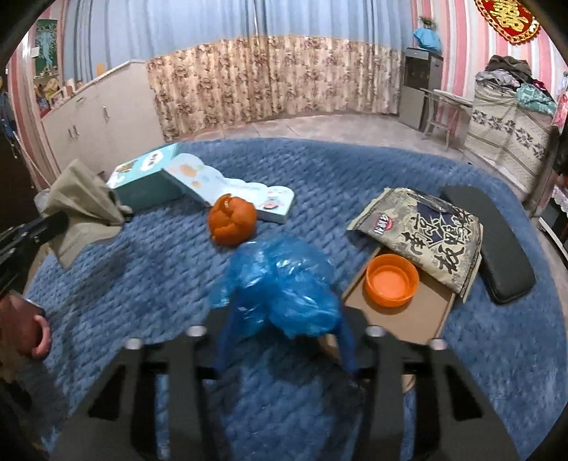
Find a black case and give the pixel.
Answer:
(489, 244)

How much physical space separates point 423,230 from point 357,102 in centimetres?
266.0

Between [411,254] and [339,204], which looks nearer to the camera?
[411,254]

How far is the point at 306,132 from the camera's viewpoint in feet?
5.955

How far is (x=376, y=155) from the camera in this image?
0.884 ft

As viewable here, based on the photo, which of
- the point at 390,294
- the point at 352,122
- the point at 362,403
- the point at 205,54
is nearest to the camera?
the point at 362,403

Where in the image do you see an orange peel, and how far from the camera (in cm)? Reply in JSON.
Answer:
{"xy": [233, 221], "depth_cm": 17.6}

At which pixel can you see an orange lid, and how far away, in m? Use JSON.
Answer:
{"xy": [392, 279], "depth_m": 0.145}

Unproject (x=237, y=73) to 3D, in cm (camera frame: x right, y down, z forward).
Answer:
(-45.2, -152.0, 165.2)

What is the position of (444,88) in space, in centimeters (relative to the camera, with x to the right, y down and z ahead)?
(185.4, -167.7, 159.3)

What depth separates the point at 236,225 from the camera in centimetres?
17.6

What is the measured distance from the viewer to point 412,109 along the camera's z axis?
76.92 inches

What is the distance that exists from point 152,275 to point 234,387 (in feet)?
0.400

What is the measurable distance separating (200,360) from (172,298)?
0.109m

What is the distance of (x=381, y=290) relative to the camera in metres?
0.141

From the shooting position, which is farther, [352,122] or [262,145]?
[352,122]

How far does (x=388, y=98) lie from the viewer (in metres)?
2.136

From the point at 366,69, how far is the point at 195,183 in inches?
105.23

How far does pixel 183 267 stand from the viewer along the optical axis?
17.4 cm

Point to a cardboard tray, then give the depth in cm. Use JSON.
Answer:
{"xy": [422, 312], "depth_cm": 12.4}

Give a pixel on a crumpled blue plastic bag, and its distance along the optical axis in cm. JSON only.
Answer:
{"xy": [280, 279], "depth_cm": 10.1}

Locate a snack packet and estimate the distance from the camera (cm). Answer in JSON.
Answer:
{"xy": [426, 233], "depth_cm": 15.7}

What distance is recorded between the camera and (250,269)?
0.106 metres
